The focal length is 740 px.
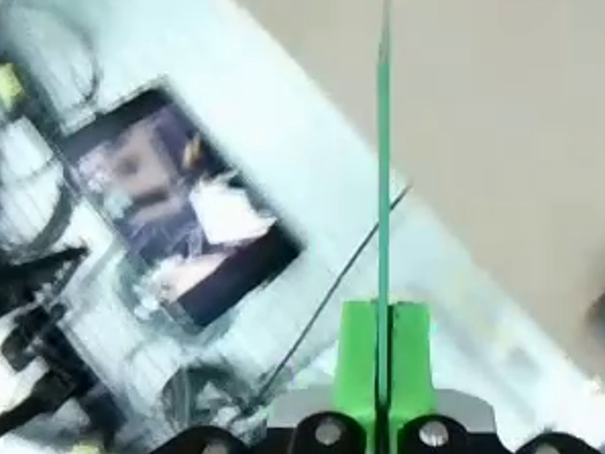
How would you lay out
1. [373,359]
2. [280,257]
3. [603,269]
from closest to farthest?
[373,359] → [603,269] → [280,257]

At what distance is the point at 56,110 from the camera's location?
2.795 ft

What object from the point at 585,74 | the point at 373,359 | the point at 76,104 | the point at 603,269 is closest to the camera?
the point at 373,359

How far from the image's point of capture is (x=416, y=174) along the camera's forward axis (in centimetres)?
52.9

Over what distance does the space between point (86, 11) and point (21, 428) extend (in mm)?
566

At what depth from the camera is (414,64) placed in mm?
507

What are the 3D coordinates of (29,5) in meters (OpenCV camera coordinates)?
(-0.339, -0.263, 0.822)

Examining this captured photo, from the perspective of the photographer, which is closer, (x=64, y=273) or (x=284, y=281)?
(x=284, y=281)

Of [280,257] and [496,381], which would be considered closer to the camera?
[496,381]

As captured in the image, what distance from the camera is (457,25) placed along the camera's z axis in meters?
0.48

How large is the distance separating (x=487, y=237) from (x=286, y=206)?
272 millimetres

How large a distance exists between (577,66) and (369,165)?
0.27m

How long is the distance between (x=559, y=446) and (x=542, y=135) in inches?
16.19

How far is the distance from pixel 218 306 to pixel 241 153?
16.2cm

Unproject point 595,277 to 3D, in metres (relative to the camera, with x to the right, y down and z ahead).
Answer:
(0.207, 0.039, 0.490)

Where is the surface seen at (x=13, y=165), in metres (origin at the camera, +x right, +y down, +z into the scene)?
(-0.378, -0.072, 0.900)

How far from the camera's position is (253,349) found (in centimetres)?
80.7

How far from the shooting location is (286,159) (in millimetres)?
727

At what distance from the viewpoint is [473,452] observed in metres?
0.10

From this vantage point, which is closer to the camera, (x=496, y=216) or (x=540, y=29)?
(x=540, y=29)

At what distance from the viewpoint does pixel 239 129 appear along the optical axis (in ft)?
2.43

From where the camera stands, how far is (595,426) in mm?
659

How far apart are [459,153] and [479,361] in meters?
0.26
